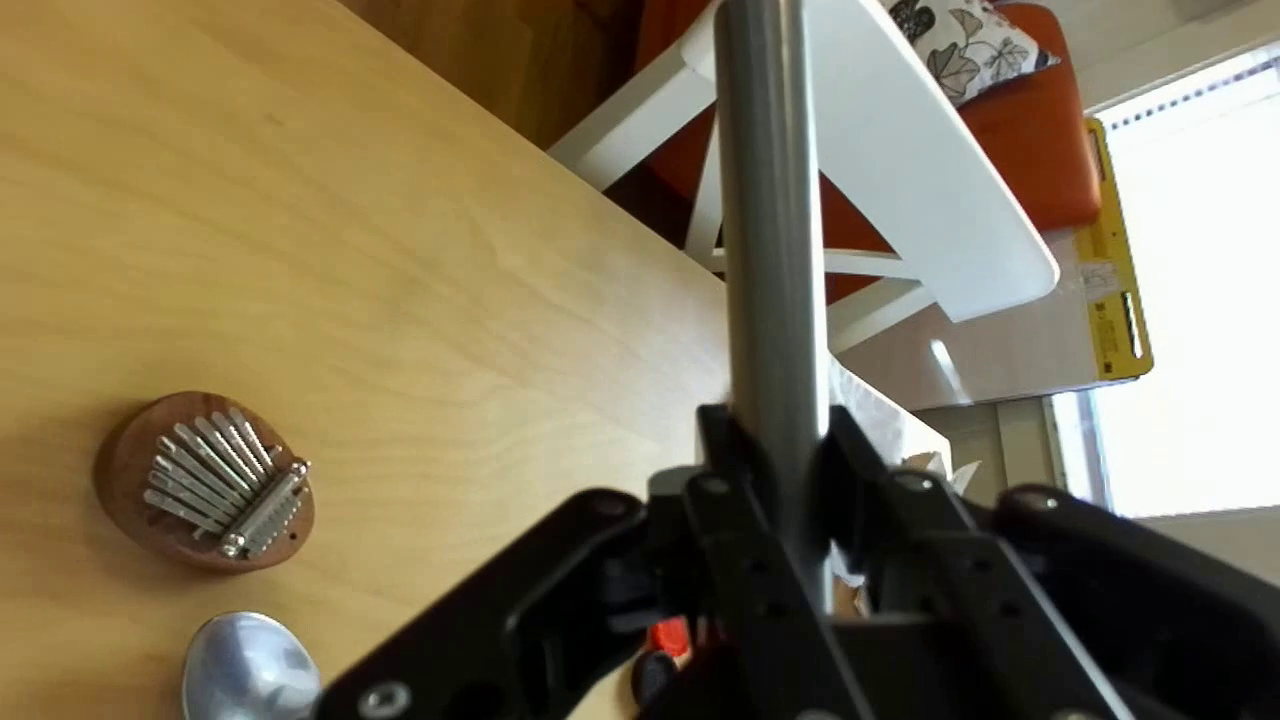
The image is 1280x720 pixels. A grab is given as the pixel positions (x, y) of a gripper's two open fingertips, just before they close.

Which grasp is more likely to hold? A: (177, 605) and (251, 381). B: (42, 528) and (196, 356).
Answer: A

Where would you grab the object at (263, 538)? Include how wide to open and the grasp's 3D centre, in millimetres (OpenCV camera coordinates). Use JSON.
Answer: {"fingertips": [[161, 595], [264, 392]], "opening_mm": 75, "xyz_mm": [-147, 41, 252]}

